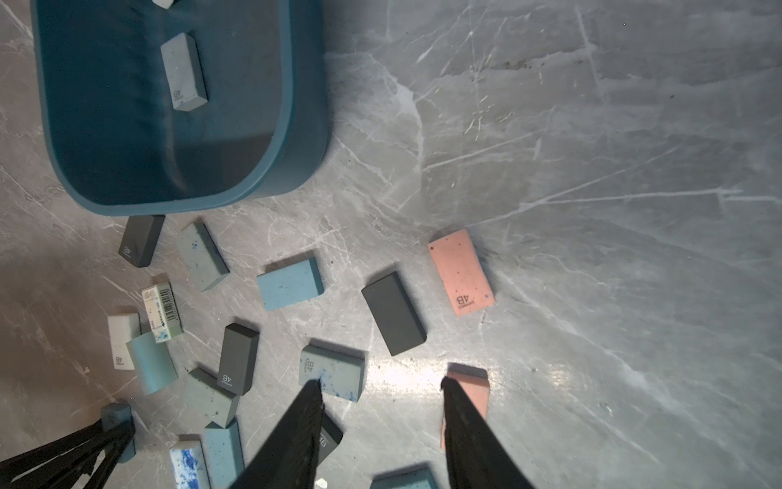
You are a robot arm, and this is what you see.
Moving from the grey eraser at (180, 53) to the black eraser at (387, 298), does the horizontal pixel coordinate increase?
yes
If the gripper needs to reach the pink eraser at (454, 257), does it go left or right from the camera's viewpoint?
right
Shove the pink eraser at (454, 257) toward the grey eraser at (180, 53): does it go left or right in this picture?
left
Compared with the grey eraser at (180, 53), does the pink eraser at (454, 257) have more room between it and the photo's bottom edge?
no
